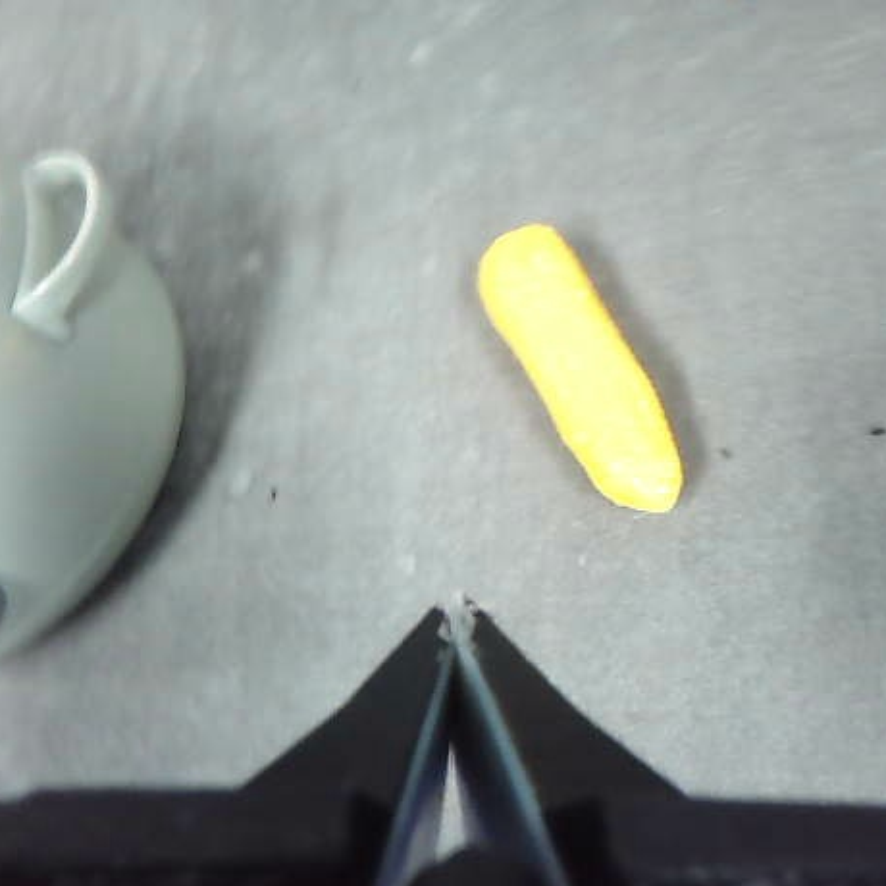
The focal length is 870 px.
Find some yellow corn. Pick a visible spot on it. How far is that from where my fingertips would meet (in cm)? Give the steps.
Where the fingertips would meet: pixel (463, 626), depth: about 13.4 cm
Yellow corn: pixel (546, 307), depth: about 33.7 cm
Forward = object depth - fingertip depth = 33.7 - 13.4 = 20.3 cm
Right of the fingertips: about 3.2 cm
Down from the fingertips: about -8.5 cm
Total distance = sqrt(forward^2 + right^2 + down^2) = sqrt(20.3^2 + 3.2^2 + (-8.5)^2) = 22.2 cm
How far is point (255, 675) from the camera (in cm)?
36.2
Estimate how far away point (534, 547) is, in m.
0.344
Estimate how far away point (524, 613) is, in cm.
33.5
